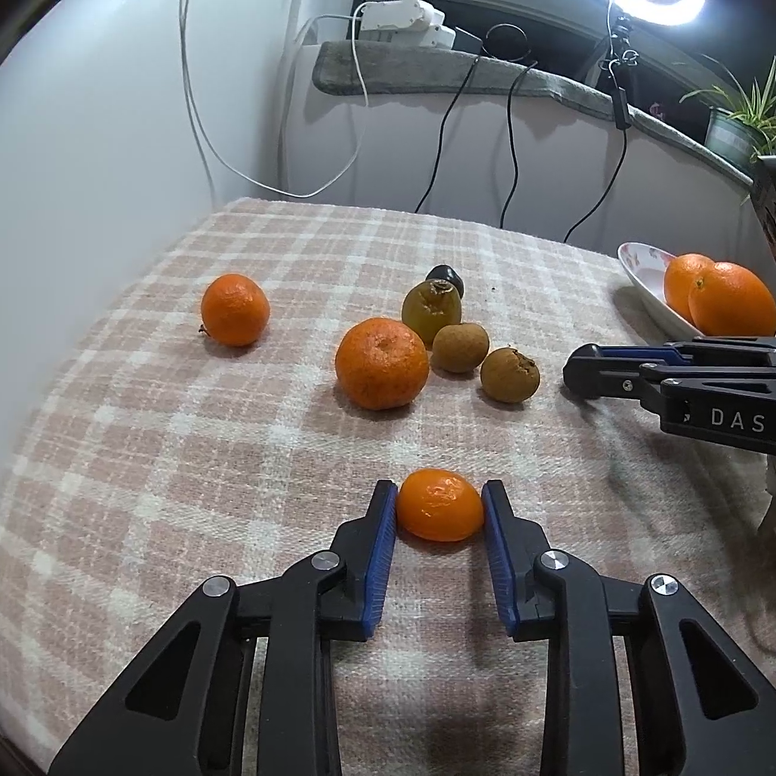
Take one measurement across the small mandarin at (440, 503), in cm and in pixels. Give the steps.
Actual size ≈ 2.4 cm
Opposite edges: (438, 542), (442, 469)
Size in the image = √((442 − 438)² + (542 − 469)²) = 73 px
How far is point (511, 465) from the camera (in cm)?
14.5
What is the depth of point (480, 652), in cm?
9.3
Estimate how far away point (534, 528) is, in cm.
9.4
